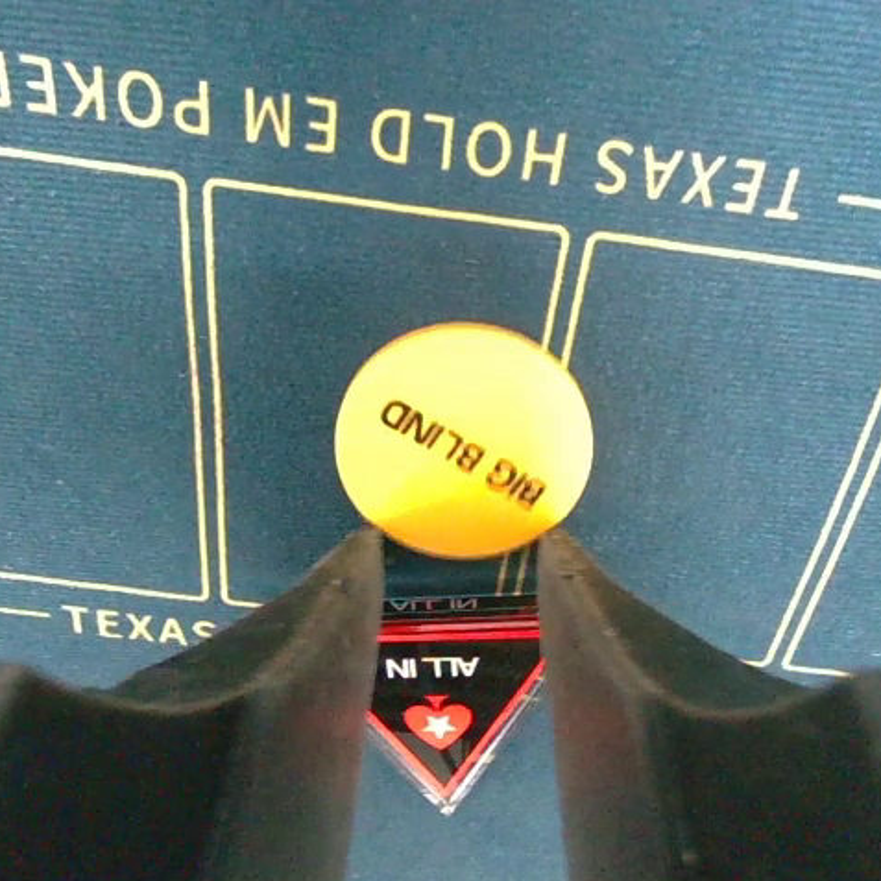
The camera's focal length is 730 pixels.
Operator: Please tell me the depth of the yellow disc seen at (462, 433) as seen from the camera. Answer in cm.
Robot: 12.9 cm
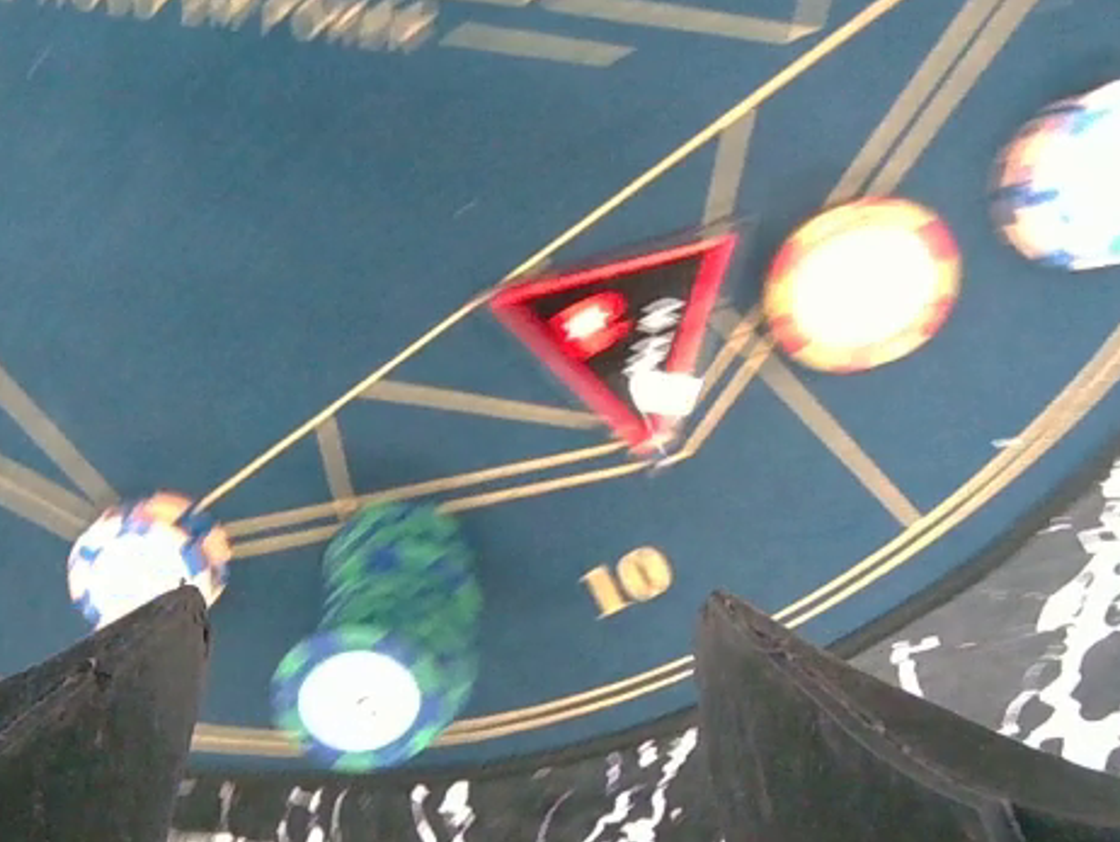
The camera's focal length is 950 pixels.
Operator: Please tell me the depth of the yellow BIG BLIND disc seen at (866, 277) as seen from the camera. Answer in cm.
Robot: 22.2 cm
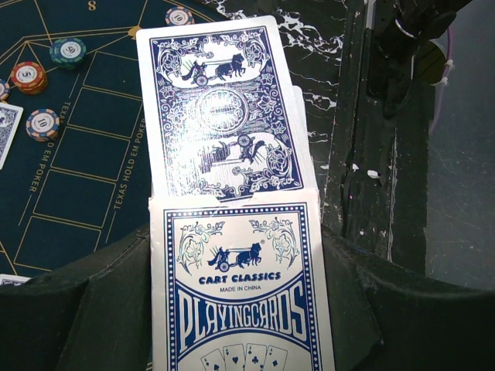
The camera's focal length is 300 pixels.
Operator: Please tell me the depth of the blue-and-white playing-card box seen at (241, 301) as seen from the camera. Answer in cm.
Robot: 10.8 cm
